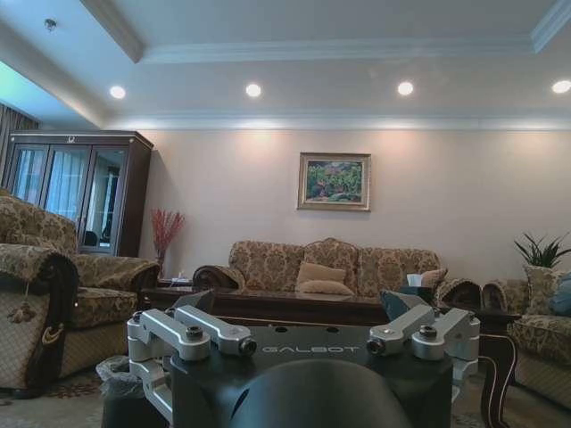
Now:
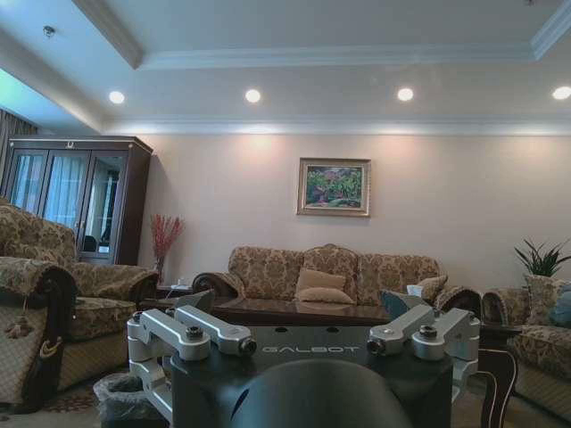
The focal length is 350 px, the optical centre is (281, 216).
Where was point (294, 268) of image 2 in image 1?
[295, 262]
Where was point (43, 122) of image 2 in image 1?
[43, 117]
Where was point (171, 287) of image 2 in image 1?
[172, 280]
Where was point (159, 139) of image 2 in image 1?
[160, 134]
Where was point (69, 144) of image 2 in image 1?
[70, 139]
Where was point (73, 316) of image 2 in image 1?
[75, 304]
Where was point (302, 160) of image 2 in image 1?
[302, 154]
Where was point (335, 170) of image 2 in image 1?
[336, 165]
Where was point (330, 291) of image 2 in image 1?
[331, 283]
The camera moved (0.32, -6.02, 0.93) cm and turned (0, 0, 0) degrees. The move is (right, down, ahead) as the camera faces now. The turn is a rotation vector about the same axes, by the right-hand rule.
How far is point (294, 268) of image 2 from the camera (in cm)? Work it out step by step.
Match in image 1: (295, 262)
Lens distortion: small
Corrected for the turn = (295, 262) rotated by (0, 0, 0) degrees = (295, 262)
Disparity in y = 262 - 268 = -6 px, too small to triangulate
Depth by eye ~ 346.1 cm
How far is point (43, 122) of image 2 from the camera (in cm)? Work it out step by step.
Match in image 1: (43, 117)
Lens distortion: small
Corrected for the turn = (43, 117) rotated by (0, 0, 0) degrees = (43, 117)
Disparity in y = 117 - 122 = -5 px, too small to triangulate
Depth by eye ~ 417.2 cm
